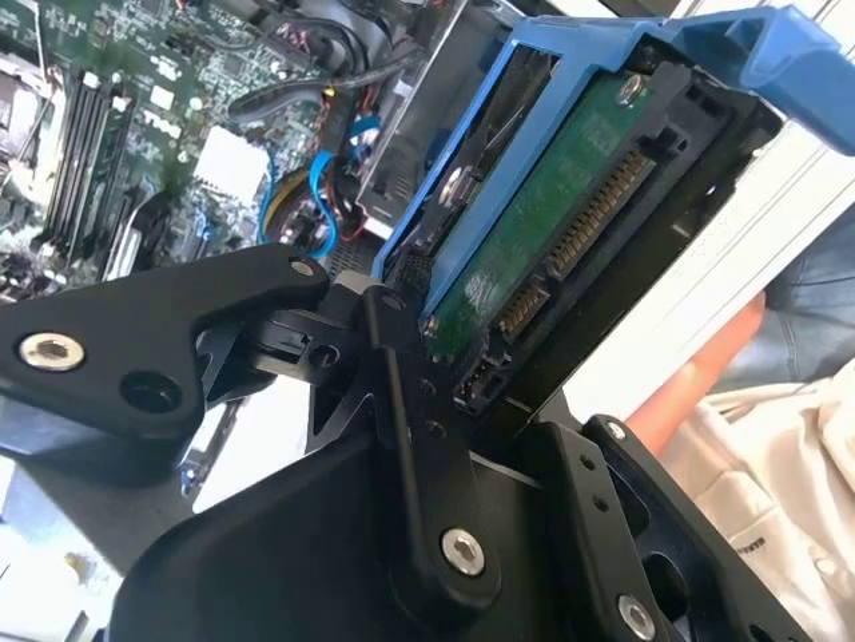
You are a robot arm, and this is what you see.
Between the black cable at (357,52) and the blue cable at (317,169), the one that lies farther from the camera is the black cable.
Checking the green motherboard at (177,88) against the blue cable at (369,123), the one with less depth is the blue cable.
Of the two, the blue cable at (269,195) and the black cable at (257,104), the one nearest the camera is the black cable.
